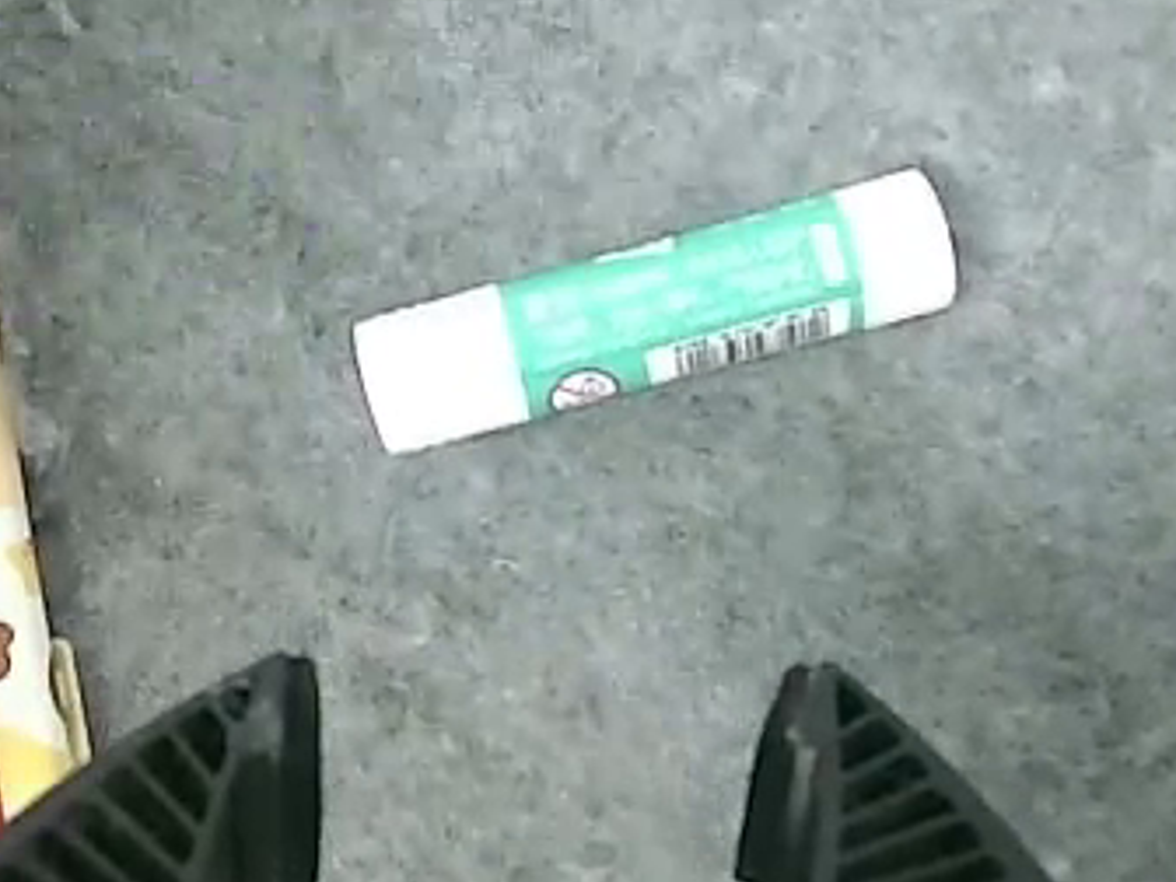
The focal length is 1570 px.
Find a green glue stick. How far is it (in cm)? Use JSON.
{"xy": [855, 257], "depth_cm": 21.8}
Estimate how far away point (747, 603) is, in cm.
22.5
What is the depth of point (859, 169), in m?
0.238
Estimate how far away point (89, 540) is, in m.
0.239
